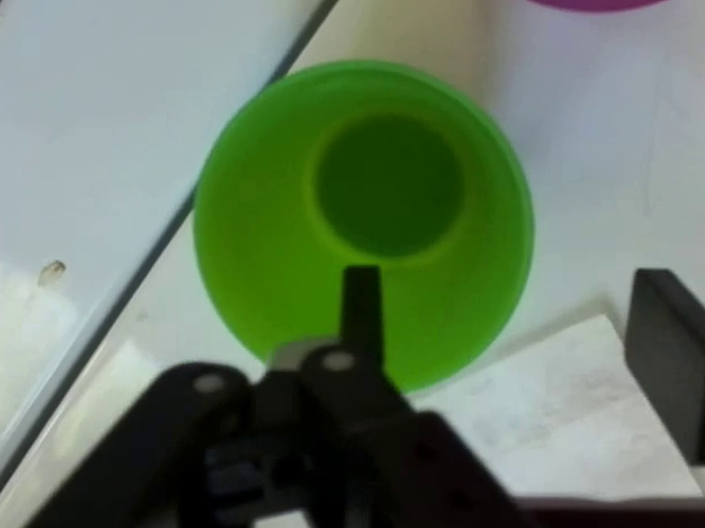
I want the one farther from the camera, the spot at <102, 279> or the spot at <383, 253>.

The spot at <102, 279>.

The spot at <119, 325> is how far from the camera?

Approx. 293 mm.

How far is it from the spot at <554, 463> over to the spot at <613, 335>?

Approx. 49 mm.

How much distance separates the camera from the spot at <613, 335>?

Approx. 271 mm.

